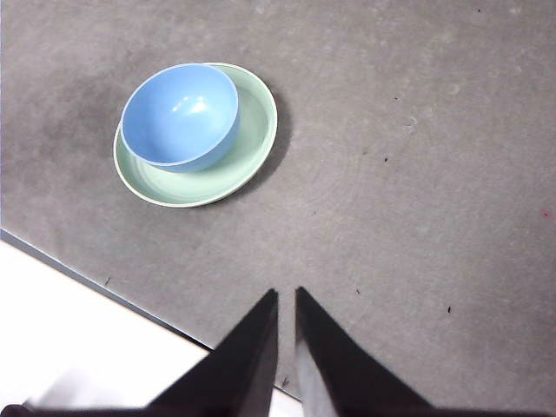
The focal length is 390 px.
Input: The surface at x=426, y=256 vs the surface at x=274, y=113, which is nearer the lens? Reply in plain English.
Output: The surface at x=426, y=256 is nearer.
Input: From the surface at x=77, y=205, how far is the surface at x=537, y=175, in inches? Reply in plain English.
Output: The distance is about 20.1 inches.
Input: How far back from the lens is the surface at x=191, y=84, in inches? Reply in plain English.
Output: 18.2 inches from the camera.
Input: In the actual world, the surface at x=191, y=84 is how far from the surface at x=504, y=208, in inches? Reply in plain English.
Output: About 14.3 inches, straight-line.
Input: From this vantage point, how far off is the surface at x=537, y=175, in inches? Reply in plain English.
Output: 15.4 inches or so.
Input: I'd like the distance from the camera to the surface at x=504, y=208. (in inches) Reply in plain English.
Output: I'd estimate 15.1 inches.
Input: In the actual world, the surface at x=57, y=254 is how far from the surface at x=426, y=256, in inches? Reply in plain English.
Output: Just about 15.9 inches.
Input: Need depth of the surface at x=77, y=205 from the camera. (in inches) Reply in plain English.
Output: The camera is 18.8 inches from the surface at x=77, y=205.
